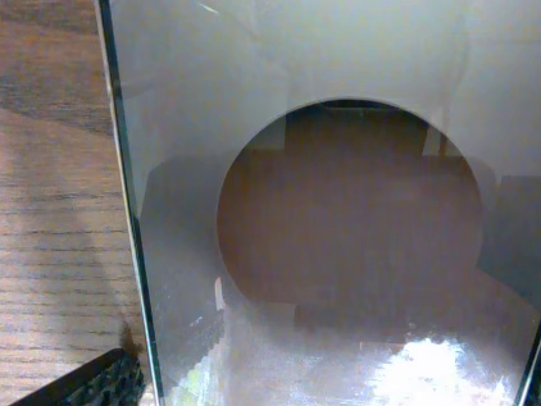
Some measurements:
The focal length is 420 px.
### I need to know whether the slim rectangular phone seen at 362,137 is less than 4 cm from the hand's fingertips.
No.

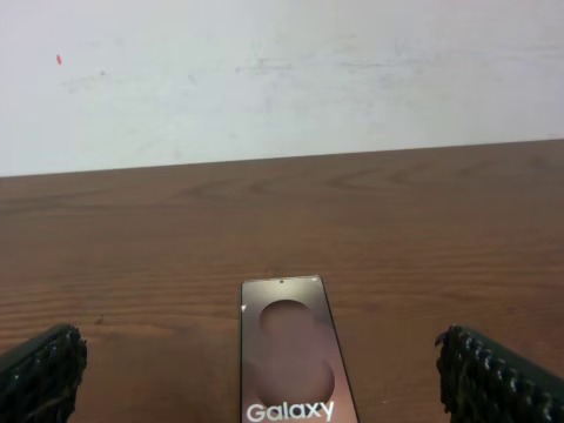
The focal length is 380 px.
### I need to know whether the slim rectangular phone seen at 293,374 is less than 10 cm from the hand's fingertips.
No.

